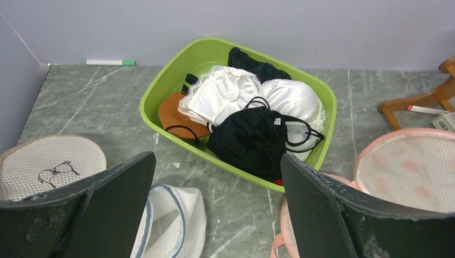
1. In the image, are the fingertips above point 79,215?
yes
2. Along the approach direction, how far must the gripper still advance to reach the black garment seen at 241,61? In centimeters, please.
34.2 cm
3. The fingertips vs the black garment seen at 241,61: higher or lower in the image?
lower
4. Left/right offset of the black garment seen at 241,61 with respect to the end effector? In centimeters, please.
3.3 cm right
